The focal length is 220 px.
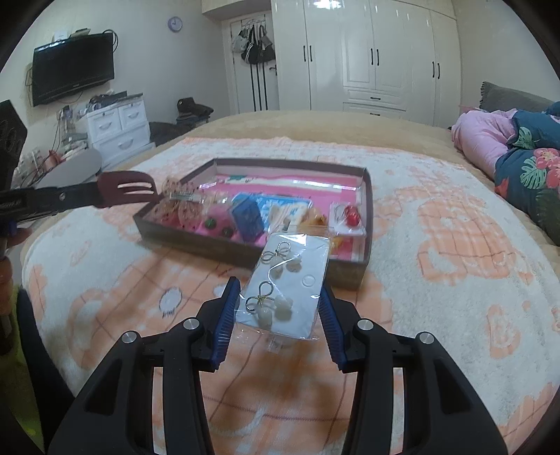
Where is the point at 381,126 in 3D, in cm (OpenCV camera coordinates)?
(54.6, -54.8, 94.1)

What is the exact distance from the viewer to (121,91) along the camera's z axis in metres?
1.225

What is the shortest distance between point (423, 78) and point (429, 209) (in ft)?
8.642

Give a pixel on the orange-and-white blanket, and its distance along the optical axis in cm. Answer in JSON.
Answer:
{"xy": [455, 245], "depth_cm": 21.2}

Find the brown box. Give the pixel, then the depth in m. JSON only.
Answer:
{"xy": [196, 245], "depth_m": 0.225}

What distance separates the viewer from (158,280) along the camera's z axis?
0.204 m

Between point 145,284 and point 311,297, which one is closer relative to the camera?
point 311,297

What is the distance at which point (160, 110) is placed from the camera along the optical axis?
177.9 cm

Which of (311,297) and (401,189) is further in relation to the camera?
(401,189)

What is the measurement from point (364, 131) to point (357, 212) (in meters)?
0.728

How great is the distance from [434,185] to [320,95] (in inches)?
94.70

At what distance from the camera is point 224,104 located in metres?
2.891

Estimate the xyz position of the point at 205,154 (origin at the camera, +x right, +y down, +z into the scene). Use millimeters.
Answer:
(-205, -215, 563)

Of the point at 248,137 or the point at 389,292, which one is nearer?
the point at 389,292

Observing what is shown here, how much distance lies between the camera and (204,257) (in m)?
0.234

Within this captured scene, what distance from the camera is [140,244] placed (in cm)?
26.0

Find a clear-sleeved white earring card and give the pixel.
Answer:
(292, 287)

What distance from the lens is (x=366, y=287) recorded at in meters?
0.187

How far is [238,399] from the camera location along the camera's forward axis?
0.109 m

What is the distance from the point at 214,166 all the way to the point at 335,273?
0.344 metres
